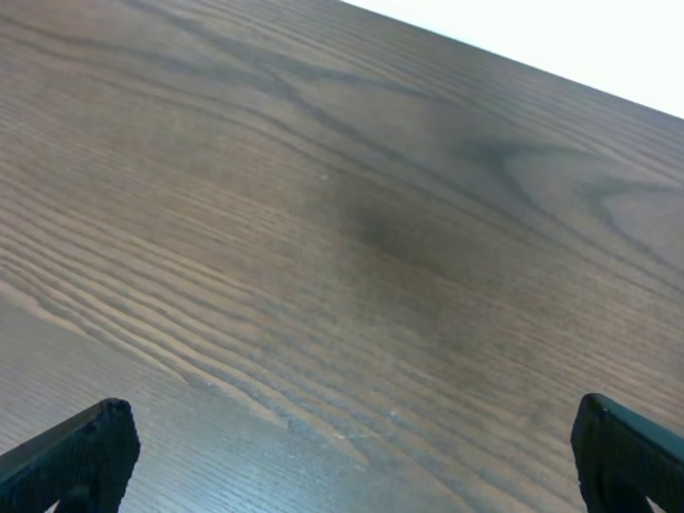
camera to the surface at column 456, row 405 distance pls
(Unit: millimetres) About 315mm.
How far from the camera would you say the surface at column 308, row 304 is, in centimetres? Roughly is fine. About 33cm.
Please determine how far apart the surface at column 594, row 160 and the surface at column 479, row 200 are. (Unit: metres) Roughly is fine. About 0.10m.
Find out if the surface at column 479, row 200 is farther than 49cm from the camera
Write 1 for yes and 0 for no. 0
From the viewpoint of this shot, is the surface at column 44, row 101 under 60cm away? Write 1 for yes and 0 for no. 1
